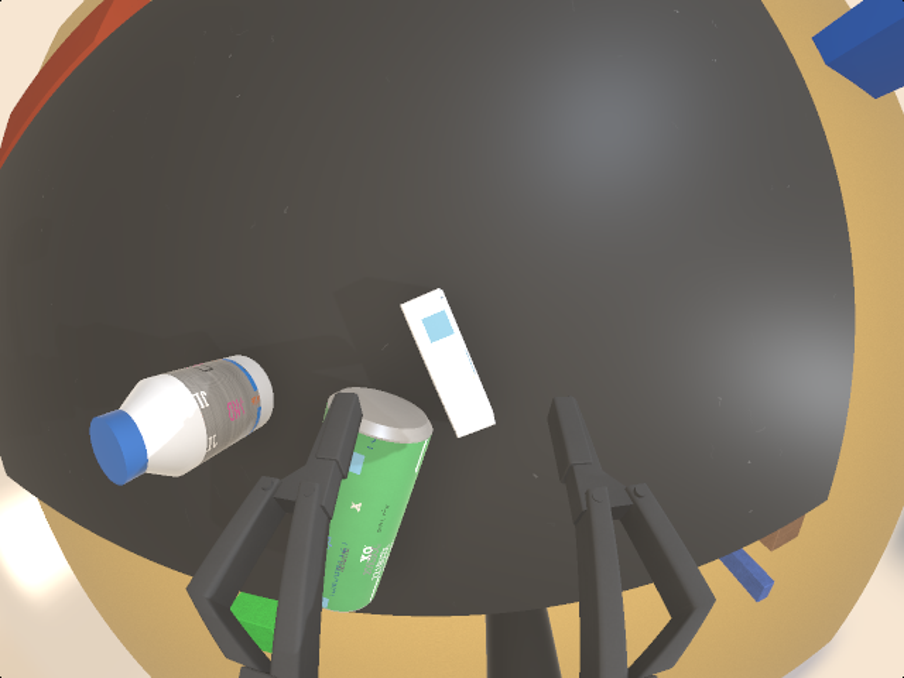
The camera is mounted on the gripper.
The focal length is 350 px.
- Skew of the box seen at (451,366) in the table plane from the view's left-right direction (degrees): 67°
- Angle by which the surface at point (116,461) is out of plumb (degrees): 89°
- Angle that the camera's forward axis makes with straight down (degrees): 7°
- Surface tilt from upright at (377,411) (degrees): 0°
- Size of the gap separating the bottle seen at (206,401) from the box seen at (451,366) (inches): 3.9 inches
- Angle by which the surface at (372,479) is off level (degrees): 18°
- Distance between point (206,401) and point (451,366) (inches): 4.7 inches
